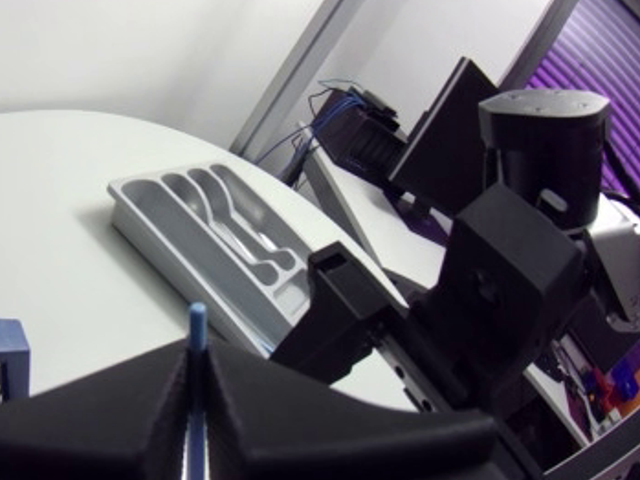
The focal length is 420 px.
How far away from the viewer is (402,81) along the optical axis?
204.9 centimetres

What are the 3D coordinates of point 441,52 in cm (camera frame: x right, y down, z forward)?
(68.1, -93.9, 194.6)

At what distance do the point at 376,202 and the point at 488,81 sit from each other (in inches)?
21.39

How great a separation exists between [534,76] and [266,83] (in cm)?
161.3

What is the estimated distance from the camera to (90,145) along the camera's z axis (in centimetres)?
60.5

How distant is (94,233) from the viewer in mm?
471

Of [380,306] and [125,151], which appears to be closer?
[380,306]

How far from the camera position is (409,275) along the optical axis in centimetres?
106.9

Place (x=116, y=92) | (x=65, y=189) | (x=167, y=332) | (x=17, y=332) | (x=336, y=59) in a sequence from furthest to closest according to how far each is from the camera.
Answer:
(x=336, y=59) > (x=116, y=92) > (x=65, y=189) > (x=167, y=332) > (x=17, y=332)

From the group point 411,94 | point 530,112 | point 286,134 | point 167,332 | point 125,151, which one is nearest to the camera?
point 530,112

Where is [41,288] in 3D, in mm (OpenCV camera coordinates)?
(-288, 53, 362)

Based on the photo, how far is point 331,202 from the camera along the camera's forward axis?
1285 millimetres

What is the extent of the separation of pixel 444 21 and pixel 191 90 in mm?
1539

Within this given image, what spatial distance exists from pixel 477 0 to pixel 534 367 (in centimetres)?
170.5

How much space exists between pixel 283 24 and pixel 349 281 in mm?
1137

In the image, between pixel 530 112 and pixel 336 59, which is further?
pixel 336 59

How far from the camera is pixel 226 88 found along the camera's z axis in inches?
44.25

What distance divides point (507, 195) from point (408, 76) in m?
2.106

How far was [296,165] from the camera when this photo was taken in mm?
1493

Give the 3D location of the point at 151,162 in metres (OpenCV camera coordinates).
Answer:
(-0.294, -0.141, 0.684)

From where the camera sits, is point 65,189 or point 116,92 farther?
point 116,92

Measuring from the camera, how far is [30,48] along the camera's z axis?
1.636 feet

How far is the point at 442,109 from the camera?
3.745 ft
